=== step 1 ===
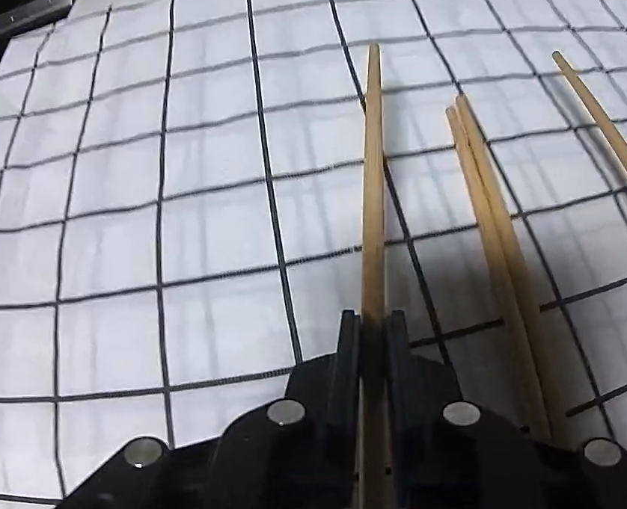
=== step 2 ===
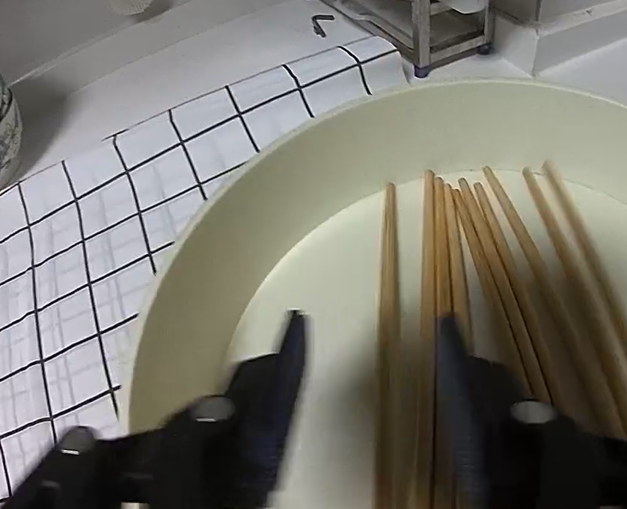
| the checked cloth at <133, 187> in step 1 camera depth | 0.19 m. |
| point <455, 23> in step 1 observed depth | 0.22 m. |
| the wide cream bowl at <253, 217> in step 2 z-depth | 0.21 m. |
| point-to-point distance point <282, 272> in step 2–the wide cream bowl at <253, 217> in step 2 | 0.04 m. |
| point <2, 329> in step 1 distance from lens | 0.16 m. |
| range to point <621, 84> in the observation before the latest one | 0.20 m. |
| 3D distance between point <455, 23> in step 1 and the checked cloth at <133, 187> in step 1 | 0.19 m. |
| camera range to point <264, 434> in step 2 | 0.08 m. |
